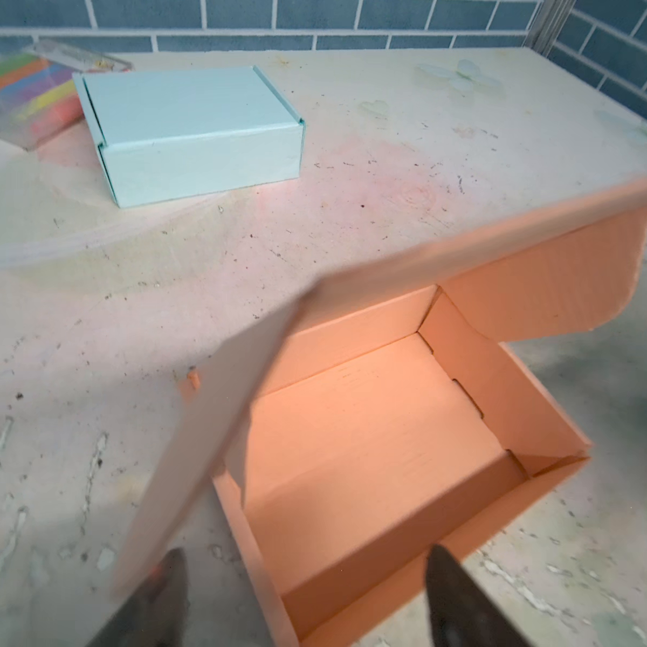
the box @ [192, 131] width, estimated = 4 inches.
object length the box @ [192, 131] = 6 inches.
